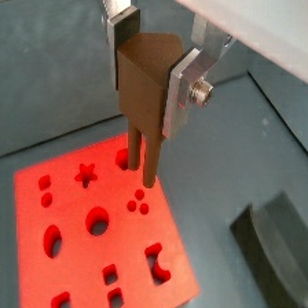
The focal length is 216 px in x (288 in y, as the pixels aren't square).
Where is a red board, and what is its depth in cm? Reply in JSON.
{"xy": [80, 248], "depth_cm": 31.3}
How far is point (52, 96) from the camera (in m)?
0.438
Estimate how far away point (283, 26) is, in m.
0.059
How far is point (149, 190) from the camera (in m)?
0.358
